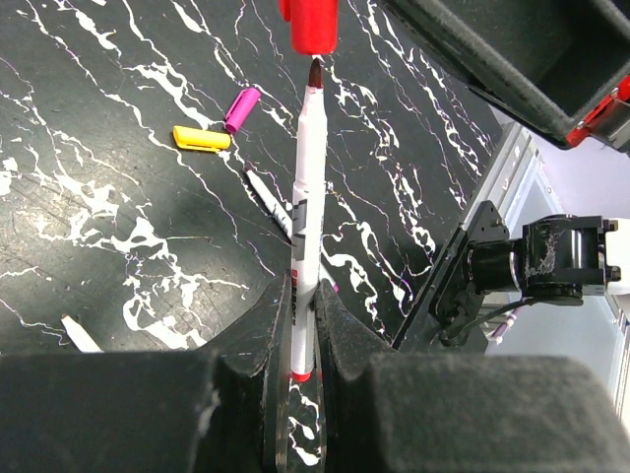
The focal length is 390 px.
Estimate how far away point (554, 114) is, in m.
0.094
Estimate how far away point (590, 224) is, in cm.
36.2
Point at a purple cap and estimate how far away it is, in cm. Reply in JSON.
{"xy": [248, 98], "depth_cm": 31.1}
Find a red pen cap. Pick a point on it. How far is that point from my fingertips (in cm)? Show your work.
Where the fingertips would meet: pixel (303, 288), depth ≈ 14.9 cm
Red pen cap: pixel (311, 17), depth ≈ 8.7 cm
Ahead = object depth - fingertip depth = 8.7 - 14.9 = -6.2 cm
Right of the fingertips ≈ 0.3 cm
Down from the fingertips ≈ -6.9 cm
Total distance = sqrt(ahead^2 + right^2 + down^2) = sqrt((-6.2)^2 + 0.3^2 + (-6.9)^2) = 9.3 cm
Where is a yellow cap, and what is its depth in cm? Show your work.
Position in the image: (189, 138)
Edges: (174, 135), (229, 144)
Size in the image = sqrt((229 - 174)^2 + (144 - 135)^2) = 56 px
Actual size ≈ 4.1 cm
Distance from the camera = focal length * actual size / size in the image = 390 * 4.1 / 56 = 28.6 cm
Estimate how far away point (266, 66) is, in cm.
33.7
